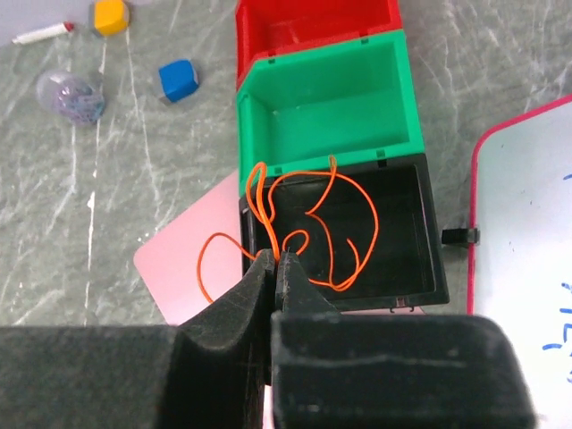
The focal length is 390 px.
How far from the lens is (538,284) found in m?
0.268

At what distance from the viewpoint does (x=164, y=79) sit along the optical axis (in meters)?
0.478

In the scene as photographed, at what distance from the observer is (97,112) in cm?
51.6

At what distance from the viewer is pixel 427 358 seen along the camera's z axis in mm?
31

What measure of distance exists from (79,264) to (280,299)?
1.488 feet

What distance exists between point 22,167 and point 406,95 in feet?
1.680

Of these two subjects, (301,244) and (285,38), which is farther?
(285,38)

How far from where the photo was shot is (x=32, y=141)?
0.545 metres

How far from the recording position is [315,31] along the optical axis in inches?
18.18

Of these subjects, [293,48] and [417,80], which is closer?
[293,48]

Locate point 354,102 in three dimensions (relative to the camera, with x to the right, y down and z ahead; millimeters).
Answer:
(75, -123, 424)

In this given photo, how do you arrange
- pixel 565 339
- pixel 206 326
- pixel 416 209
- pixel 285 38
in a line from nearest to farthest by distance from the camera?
pixel 206 326 < pixel 565 339 < pixel 416 209 < pixel 285 38

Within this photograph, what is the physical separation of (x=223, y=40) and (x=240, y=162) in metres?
0.195

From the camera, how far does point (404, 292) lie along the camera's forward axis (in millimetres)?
361

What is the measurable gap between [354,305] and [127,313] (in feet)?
0.895

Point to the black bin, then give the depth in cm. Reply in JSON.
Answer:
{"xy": [405, 242], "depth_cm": 37.2}

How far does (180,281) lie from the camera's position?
428 mm

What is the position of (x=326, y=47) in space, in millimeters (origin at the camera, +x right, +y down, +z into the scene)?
(38, -155, 359)
